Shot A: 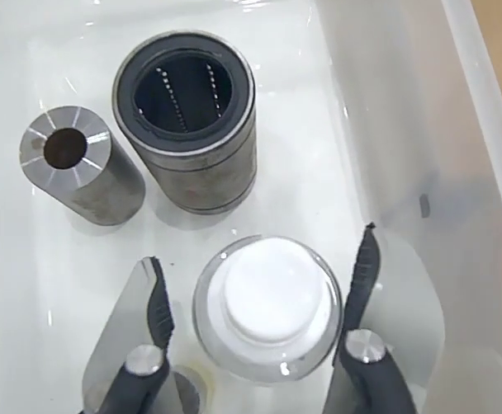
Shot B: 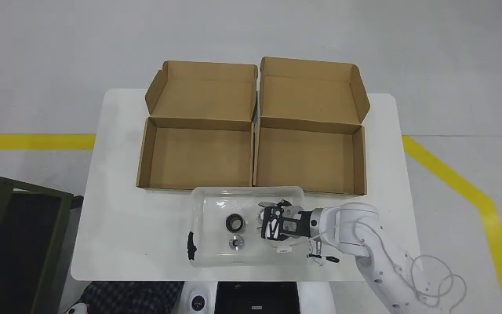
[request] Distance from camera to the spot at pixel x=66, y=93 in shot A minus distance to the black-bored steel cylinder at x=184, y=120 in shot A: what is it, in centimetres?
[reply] Roughly 5 cm farther from the camera.
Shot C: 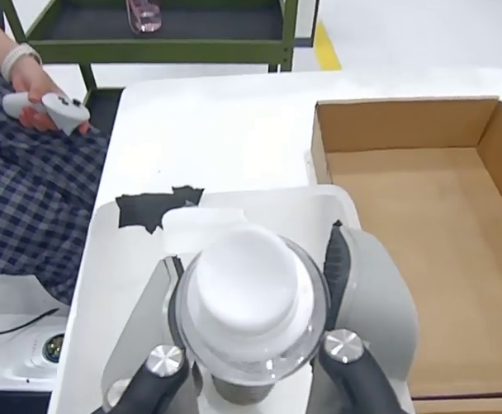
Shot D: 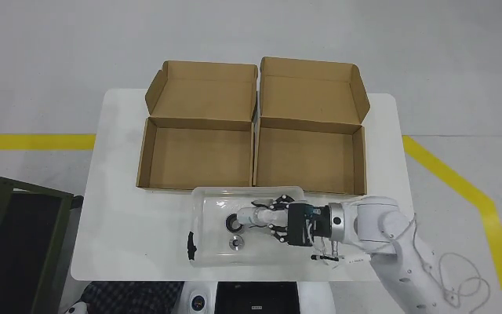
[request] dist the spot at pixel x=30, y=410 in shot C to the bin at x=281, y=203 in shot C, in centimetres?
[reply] My estimate is 51 cm.
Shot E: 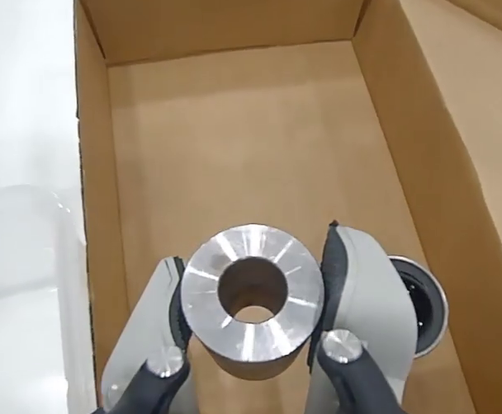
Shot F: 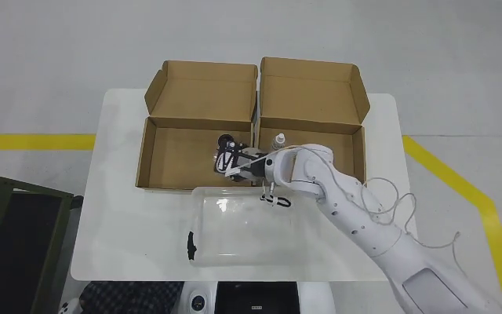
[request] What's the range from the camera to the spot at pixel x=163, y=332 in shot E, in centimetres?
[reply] It's about 10 cm away.
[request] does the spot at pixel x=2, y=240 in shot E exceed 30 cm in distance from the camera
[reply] No.
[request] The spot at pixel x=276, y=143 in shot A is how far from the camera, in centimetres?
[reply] Looks like 22 cm.
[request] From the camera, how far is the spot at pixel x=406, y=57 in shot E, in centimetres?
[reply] Maybe 27 cm.
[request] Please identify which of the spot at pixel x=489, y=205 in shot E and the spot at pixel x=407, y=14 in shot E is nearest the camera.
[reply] The spot at pixel x=489, y=205 in shot E is closest.
